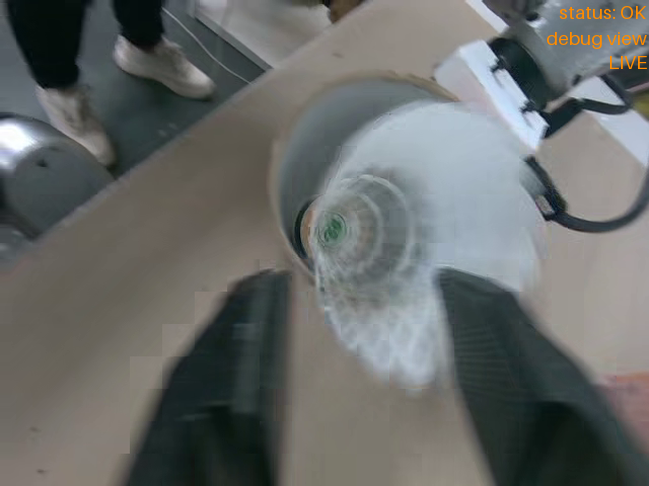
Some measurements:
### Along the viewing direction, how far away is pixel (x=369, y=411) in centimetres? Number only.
20.4

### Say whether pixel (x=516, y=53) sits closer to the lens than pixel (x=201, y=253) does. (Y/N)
Y.

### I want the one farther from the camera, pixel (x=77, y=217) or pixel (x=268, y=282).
pixel (x=77, y=217)

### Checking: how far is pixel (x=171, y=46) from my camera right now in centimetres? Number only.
99.8

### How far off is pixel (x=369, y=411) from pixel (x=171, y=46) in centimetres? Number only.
107.2

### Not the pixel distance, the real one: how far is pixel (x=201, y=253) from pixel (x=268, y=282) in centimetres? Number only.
14.2

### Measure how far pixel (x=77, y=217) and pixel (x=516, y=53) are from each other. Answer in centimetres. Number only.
22.2

